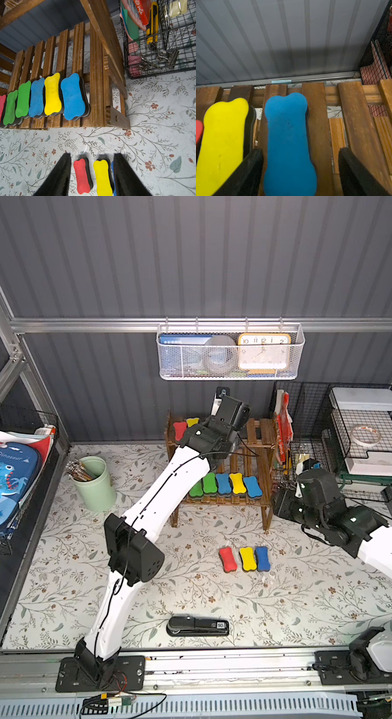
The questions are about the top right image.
Find the distance between the blue eraser near (288,135) and the camera. (in cm) Round it. Return JSON.
Answer:
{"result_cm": 9}
